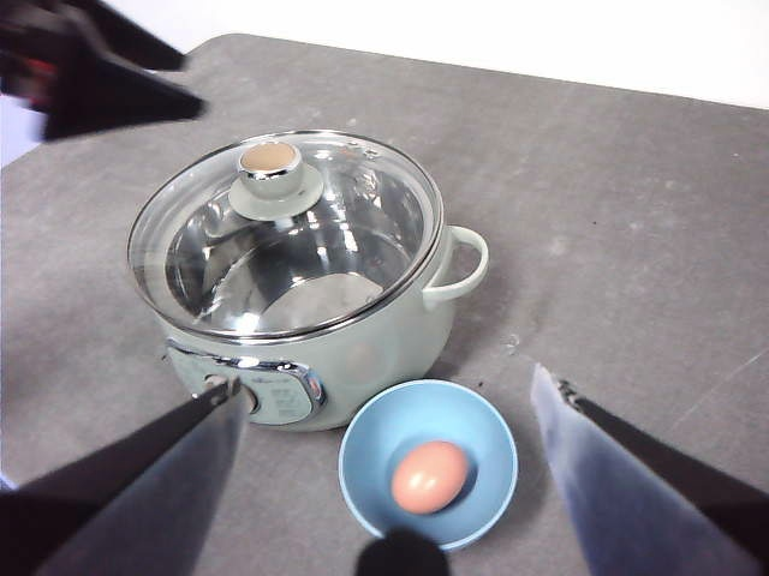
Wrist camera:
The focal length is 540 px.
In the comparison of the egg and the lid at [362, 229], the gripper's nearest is the egg.
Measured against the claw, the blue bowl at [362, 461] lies left.
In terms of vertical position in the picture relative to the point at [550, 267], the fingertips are further down.
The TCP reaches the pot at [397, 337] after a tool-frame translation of 0.3 centimeters to the right, 10.0 centimeters down and 22.8 centimeters forward.
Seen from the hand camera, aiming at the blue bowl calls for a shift down.
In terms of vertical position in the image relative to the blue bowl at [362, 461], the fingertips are further up.
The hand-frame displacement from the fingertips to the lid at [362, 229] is 2.9 centimeters to the left, 6.0 centimeters down and 37.0 centimeters forward.
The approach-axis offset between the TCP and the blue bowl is 20.6 centimeters.
